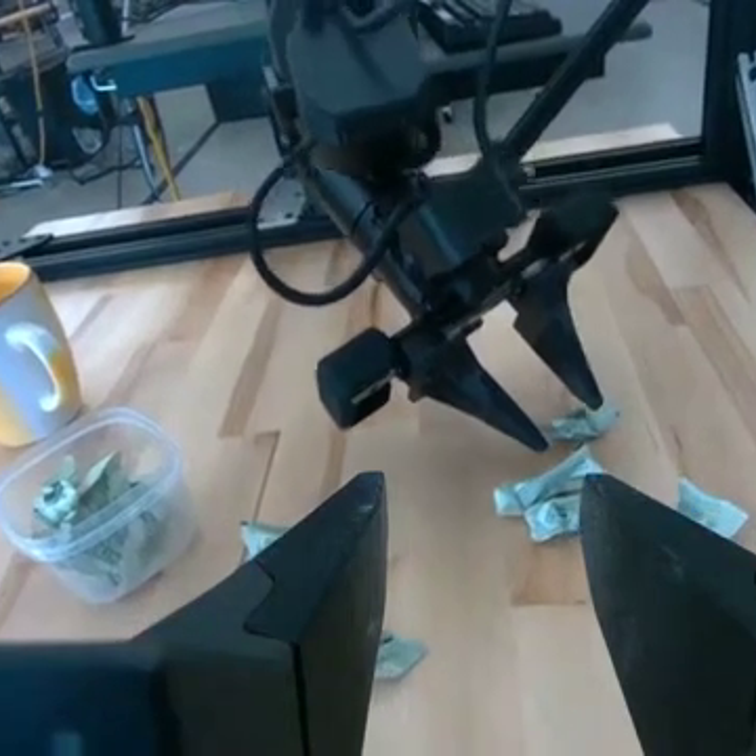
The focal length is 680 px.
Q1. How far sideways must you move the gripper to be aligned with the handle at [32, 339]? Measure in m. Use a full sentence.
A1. Laterally, the handle at [32, 339] lies away from the gripper tips by 0.246 m to the left.

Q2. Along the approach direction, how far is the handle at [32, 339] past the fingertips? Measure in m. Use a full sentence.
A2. The forward distance from the fingertips along the gripper's pointing direction to the handle at [32, 339] is 0.293 m.

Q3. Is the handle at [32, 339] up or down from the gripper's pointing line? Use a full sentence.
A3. In the gripper frame, pointing straight at the handle at [32, 339] requires the gripper to move down.

